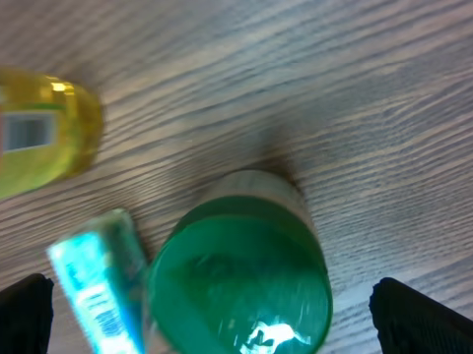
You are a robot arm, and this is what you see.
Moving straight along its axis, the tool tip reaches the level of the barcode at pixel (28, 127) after 2.4 inches.
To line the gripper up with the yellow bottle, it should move 3.4 inches to the left and 1.5 inches up.
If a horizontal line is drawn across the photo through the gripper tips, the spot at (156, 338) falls below it.
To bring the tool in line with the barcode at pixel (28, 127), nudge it left.
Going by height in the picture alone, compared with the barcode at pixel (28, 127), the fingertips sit lower.
